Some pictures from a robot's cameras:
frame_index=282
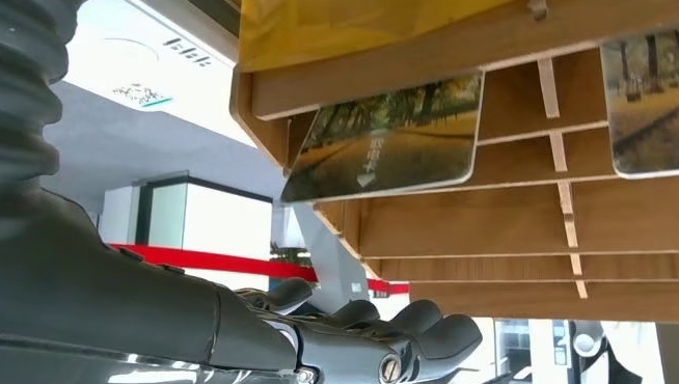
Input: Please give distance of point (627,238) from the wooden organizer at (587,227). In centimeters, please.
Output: 1.5
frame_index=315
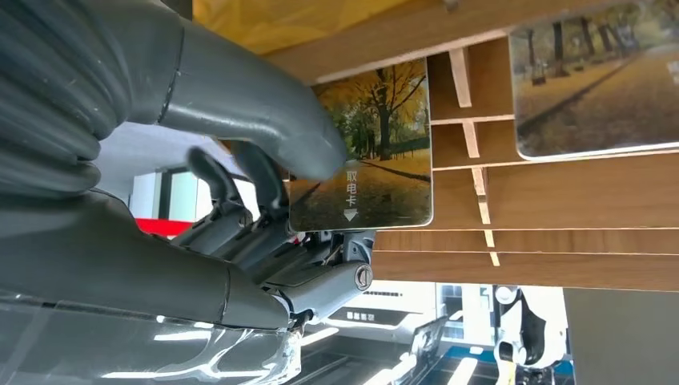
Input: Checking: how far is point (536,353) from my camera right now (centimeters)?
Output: 177.4
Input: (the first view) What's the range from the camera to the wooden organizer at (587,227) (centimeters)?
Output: 18.6
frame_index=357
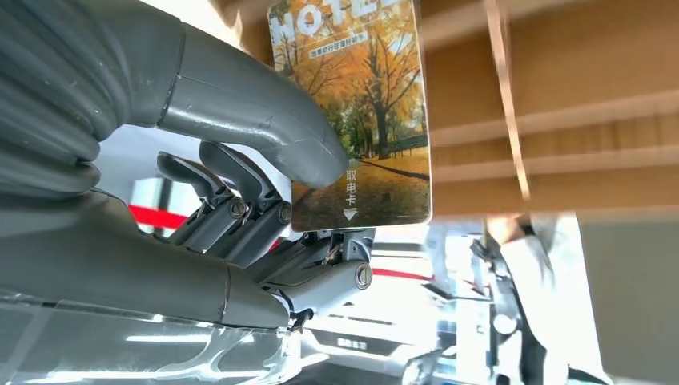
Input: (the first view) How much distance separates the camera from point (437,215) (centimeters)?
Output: 21.9
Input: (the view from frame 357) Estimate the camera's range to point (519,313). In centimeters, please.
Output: 171.0
